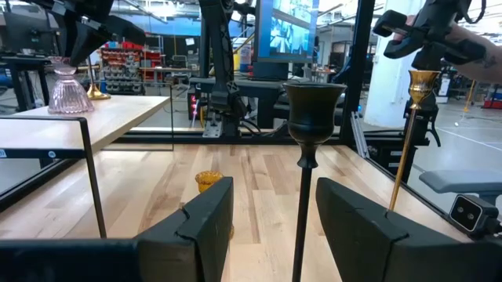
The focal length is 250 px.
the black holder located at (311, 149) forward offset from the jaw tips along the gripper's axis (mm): 32
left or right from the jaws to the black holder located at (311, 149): right
